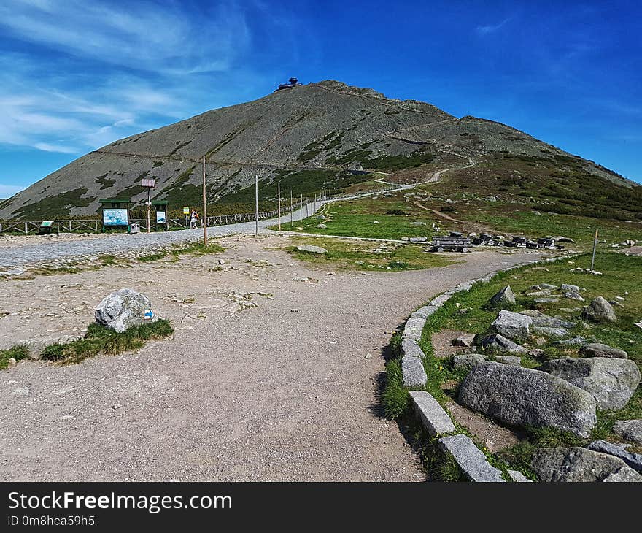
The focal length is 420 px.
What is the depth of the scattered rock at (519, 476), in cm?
402.3
